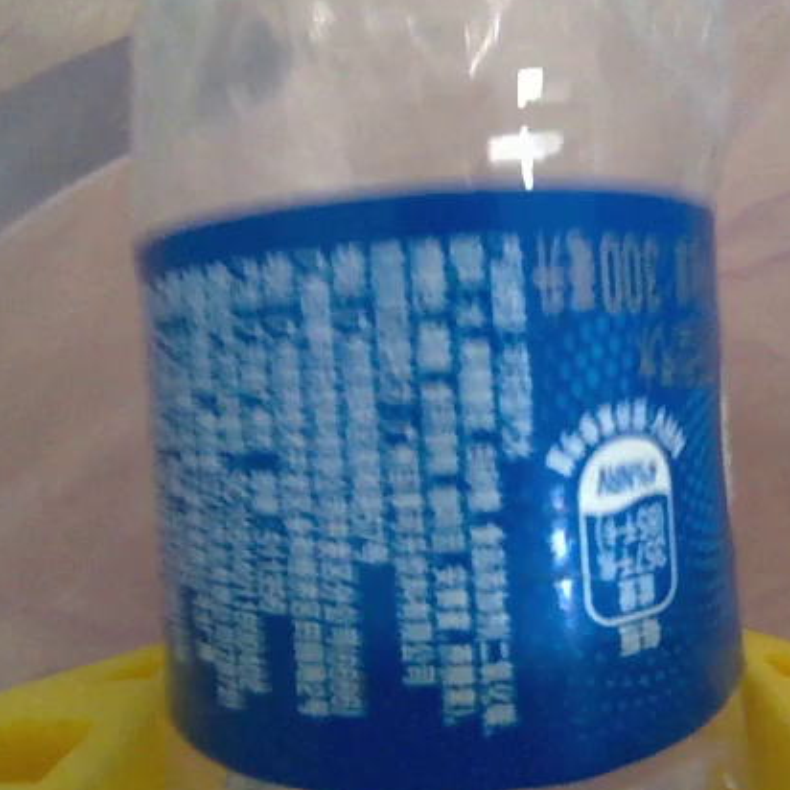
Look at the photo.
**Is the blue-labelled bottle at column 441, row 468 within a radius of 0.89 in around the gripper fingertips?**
No

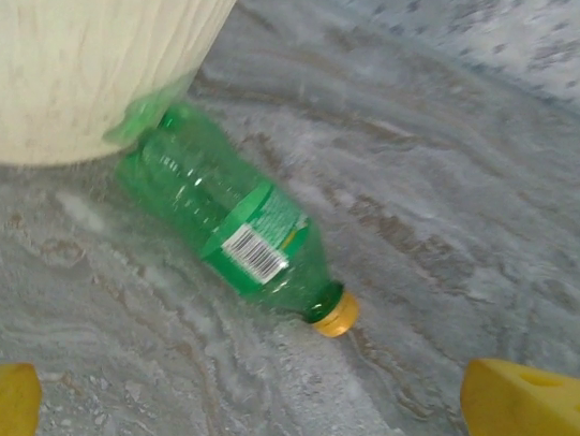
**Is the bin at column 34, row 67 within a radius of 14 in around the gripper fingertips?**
Yes

